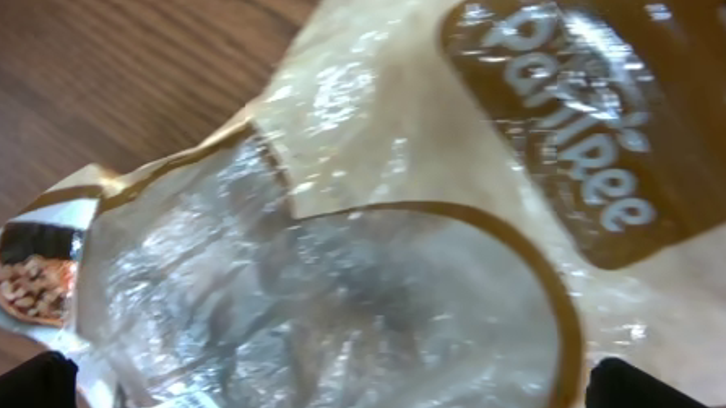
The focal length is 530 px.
As far as I can tell, the spot at column 229, row 322 is 5 inches from the camera.
The distance between the camera and the spot at column 658, row 101 comes out to 4 inches.
The camera sees the spot at column 46, row 322 at a depth of 7 inches.
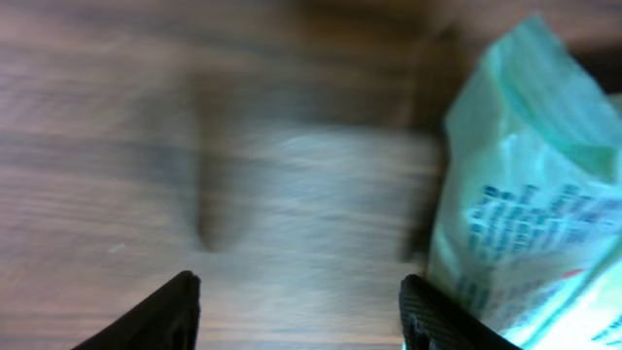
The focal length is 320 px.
As far as I can tell, the spot at column 299, row 274 is 4 inches from the camera.
The distance between the camera and the spot at column 368, row 96 comes out to 3 inches.
The camera sees the spot at column 359, row 222 at a depth of 4 inches.
